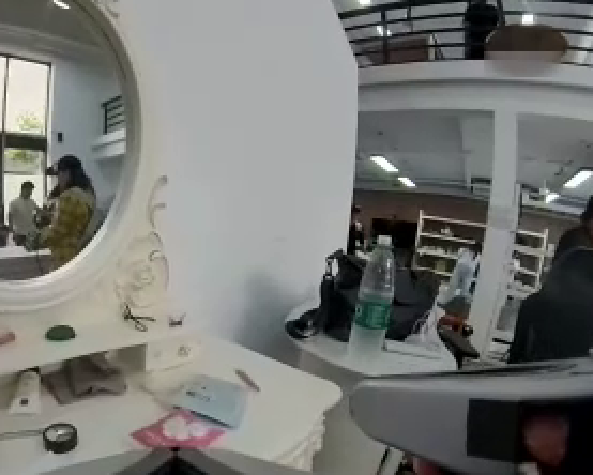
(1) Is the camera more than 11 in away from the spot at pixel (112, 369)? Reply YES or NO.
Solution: YES.
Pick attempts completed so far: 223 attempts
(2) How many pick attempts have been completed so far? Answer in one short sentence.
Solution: So far, 223 attempts have been completed.
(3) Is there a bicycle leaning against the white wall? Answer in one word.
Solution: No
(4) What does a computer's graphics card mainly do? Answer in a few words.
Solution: Renders images for display.
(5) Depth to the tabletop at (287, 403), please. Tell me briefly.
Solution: About 21.9 in from the camera.
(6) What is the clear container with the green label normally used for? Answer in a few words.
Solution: Holding drinking water.
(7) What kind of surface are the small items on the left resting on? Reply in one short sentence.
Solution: They are resting on a white dressing table with an ornate style.
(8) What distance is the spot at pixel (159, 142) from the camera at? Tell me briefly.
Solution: About 25.4 in.
